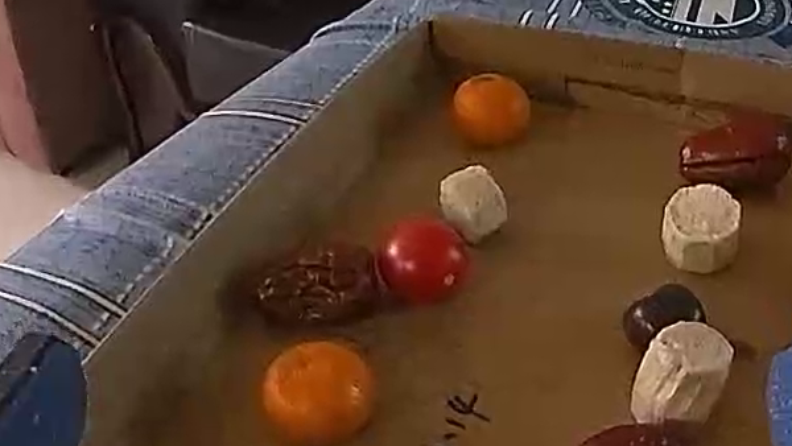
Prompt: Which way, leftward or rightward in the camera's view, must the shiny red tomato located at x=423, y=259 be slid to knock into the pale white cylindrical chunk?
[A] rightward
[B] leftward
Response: A

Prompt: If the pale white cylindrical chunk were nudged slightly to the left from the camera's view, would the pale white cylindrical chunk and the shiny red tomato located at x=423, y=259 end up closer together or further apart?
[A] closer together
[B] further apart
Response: A

